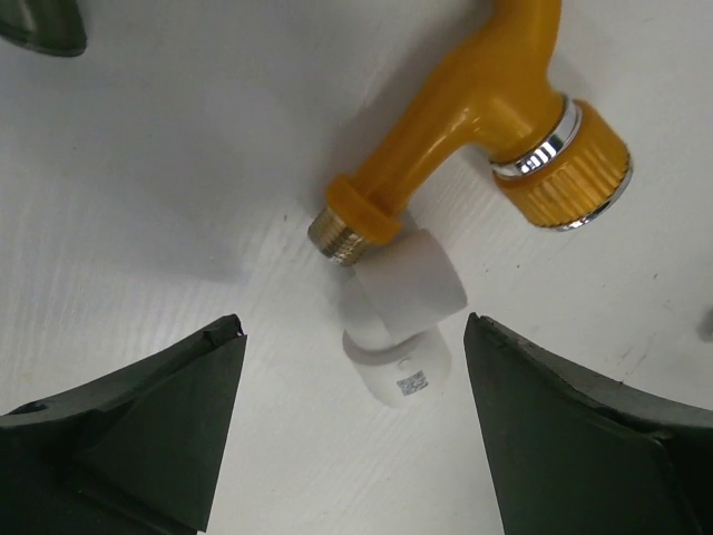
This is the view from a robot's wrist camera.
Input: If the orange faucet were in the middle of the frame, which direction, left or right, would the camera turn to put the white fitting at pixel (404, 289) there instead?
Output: left
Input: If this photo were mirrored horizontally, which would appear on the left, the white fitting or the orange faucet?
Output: the orange faucet
